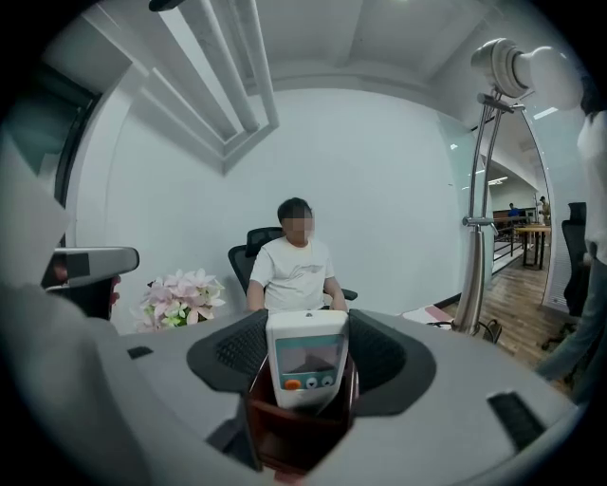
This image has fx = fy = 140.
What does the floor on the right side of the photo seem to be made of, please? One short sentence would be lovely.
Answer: The floor seems to be made of wood or wood-look planks.
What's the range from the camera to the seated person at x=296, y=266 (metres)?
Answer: 0.788 metres
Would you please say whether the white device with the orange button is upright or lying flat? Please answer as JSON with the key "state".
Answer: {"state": "upright"}
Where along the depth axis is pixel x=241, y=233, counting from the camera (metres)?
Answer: 1.093 metres
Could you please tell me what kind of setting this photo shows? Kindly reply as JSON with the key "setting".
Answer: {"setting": "indoor office"}
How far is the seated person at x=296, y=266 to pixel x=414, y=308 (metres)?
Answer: 1.304 metres
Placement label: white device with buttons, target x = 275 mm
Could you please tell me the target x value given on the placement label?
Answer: 275 mm
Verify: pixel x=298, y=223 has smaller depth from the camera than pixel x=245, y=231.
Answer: Yes
